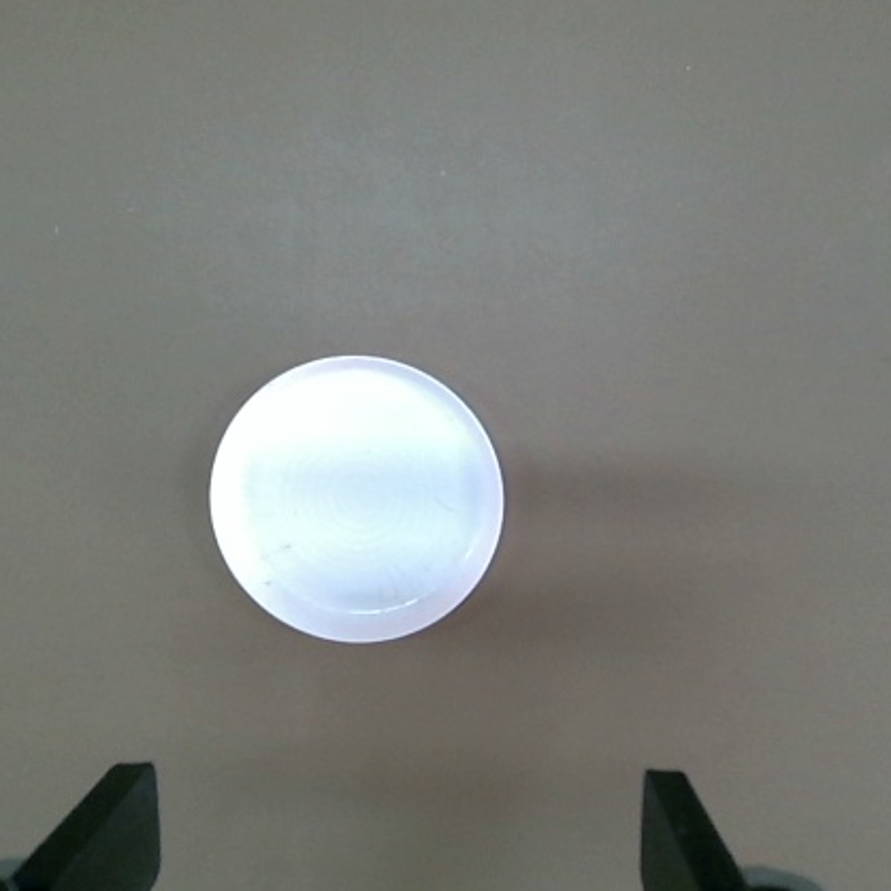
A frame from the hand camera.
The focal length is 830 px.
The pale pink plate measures 18.7 centimeters across.
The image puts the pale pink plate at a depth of 53.5 centimeters.
